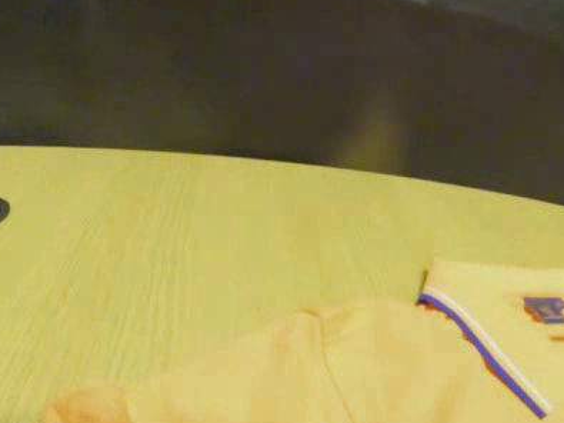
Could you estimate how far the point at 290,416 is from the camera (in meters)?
0.17

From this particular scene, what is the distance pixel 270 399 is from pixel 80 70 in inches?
14.91

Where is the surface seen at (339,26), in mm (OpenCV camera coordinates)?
(66, -191, 394)

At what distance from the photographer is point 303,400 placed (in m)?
0.17

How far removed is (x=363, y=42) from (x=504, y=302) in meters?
0.28

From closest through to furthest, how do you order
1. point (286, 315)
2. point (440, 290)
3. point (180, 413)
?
1. point (180, 413)
2. point (286, 315)
3. point (440, 290)

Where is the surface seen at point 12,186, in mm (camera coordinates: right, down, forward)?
(-203, -26, 305)

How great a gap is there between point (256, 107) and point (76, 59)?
180mm

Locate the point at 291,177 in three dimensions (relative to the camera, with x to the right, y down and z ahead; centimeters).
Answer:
(0.9, -3.1, 37.8)

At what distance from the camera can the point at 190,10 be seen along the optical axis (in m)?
0.38

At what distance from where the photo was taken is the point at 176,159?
15.12 inches

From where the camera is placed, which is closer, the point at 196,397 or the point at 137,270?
the point at 196,397

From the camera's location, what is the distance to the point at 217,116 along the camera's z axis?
42.8 centimetres

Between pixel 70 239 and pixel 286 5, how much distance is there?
30.0 centimetres

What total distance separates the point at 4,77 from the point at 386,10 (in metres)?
0.38

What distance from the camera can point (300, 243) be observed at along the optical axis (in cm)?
28.4

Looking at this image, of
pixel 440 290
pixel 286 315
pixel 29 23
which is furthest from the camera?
pixel 29 23

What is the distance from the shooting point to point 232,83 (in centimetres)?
41.3

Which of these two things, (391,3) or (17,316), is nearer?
(17,316)

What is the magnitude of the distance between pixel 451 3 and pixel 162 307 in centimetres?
41.1

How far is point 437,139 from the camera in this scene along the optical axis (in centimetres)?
45.3

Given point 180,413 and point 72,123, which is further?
point 72,123

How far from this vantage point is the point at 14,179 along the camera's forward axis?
316mm
